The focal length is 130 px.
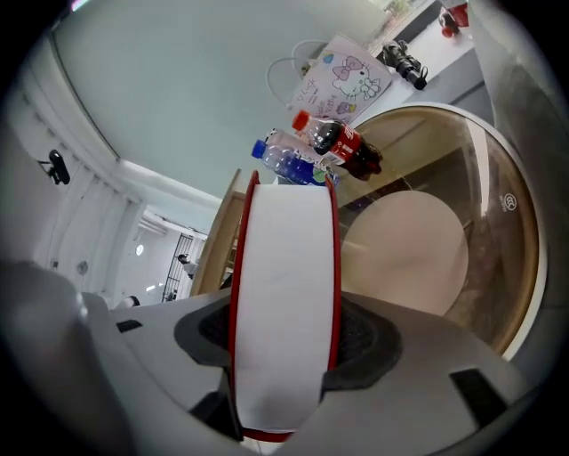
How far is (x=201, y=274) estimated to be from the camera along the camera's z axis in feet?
1.479

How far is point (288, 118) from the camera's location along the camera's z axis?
1.903 ft

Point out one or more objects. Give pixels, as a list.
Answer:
- book (285, 293)

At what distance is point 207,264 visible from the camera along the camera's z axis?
48.8 cm

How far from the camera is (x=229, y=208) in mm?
607

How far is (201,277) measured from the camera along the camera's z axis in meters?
0.448

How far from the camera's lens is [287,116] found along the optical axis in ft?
1.873
